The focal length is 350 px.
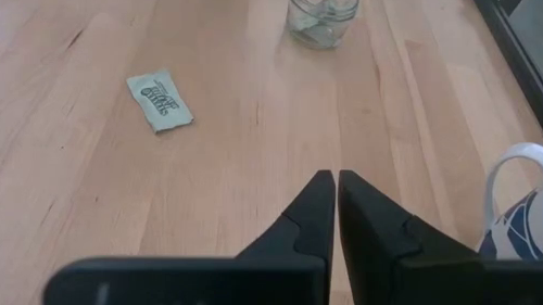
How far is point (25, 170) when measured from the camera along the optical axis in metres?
0.244

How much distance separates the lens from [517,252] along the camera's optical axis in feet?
0.691

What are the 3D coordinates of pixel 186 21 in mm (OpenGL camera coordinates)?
(-85, 133, -357)

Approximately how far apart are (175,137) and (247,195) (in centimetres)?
7.3

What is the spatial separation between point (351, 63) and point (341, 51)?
0.065ft

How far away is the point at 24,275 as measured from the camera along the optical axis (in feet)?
0.691

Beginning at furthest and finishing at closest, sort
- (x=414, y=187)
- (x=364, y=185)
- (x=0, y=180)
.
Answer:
1. (x=414, y=187)
2. (x=0, y=180)
3. (x=364, y=185)

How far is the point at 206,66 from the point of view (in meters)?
0.327

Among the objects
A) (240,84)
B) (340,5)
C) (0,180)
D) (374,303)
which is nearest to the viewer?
(374,303)

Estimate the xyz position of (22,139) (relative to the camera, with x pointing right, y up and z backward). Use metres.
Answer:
(-0.172, 0.009, -0.257)

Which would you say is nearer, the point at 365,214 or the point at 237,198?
the point at 365,214

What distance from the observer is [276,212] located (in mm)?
258

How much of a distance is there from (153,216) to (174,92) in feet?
0.363

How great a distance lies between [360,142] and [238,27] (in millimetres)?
176

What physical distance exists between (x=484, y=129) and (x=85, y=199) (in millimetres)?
362

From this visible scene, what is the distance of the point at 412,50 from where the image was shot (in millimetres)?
403

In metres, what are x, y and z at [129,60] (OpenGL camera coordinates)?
(-0.123, 0.081, -0.315)

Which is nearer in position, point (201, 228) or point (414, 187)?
point (201, 228)

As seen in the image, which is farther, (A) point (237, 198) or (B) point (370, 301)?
(A) point (237, 198)

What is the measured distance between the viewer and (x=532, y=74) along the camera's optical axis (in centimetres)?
39.1

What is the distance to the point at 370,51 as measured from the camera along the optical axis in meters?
0.386

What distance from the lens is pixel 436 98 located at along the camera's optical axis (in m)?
0.362

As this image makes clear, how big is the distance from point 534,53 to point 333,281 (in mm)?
2744
